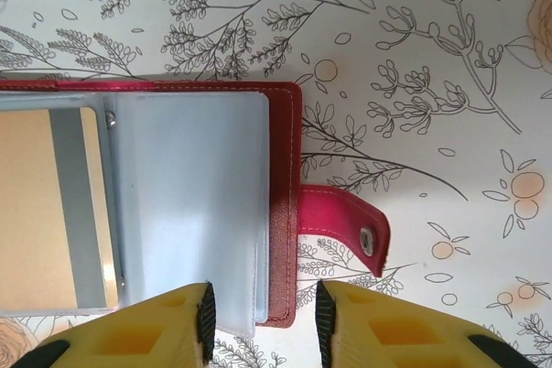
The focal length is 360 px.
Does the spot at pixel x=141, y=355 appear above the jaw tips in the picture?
No.
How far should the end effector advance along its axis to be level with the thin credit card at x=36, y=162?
2.4 in.
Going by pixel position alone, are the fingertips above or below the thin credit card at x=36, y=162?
Below.
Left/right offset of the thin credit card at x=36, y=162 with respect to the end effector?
3.6 in to the left.
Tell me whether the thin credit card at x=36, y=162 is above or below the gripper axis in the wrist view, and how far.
0.4 in up.
